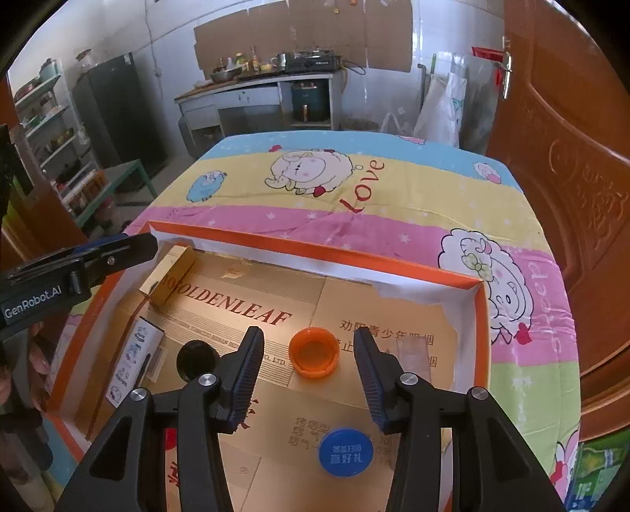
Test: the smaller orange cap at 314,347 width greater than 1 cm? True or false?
True
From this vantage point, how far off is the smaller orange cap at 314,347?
14.3 cm
